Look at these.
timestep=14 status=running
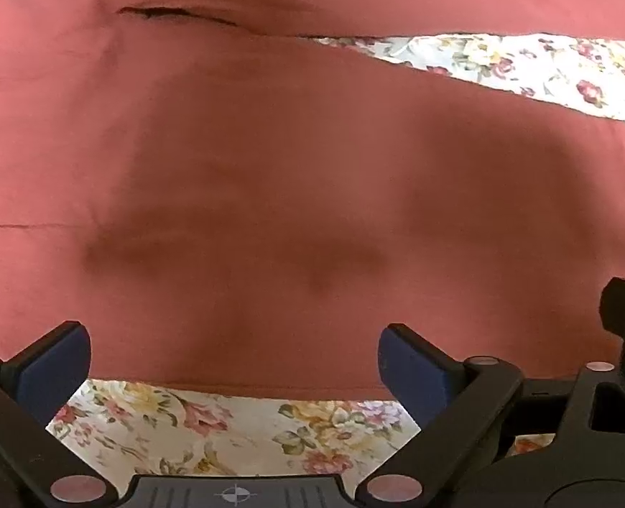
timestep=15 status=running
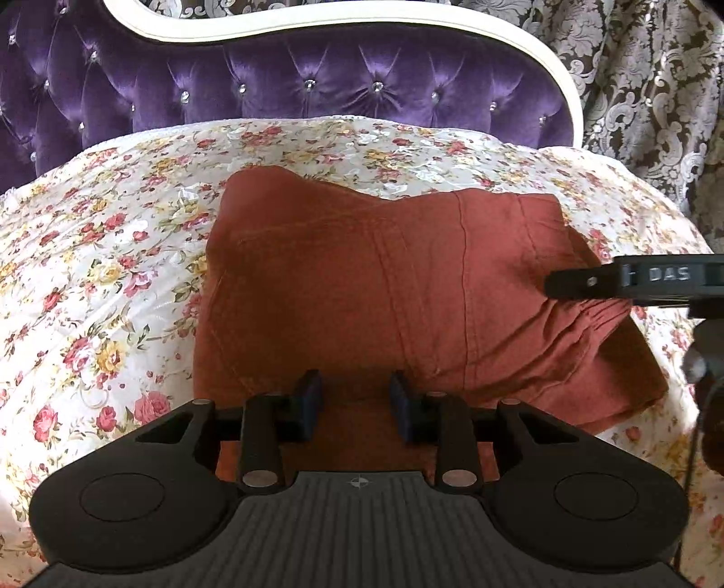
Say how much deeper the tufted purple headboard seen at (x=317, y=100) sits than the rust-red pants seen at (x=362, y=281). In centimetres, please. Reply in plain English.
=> About 25.8 centimeters further away.
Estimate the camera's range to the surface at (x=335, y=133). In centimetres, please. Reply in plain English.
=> It's roughly 38.1 centimeters from the lens.
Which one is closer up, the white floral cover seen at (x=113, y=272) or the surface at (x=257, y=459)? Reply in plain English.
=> The surface at (x=257, y=459), I think.
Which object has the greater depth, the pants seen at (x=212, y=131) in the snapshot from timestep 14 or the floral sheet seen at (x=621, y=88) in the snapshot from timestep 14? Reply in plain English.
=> The floral sheet is the more distant one.
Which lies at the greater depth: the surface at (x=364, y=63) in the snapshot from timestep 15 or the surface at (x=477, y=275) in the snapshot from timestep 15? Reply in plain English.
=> That's the surface at (x=364, y=63) in the snapshot from timestep 15.
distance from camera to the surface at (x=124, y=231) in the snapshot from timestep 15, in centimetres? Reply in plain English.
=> The surface at (x=124, y=231) in the snapshot from timestep 15 sits about 23.1 centimeters away.
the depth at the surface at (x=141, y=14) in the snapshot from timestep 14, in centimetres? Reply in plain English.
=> About 31.7 centimeters.
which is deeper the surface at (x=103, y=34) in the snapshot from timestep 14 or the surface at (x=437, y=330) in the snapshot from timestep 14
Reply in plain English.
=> The more distant is the surface at (x=103, y=34) in the snapshot from timestep 14.
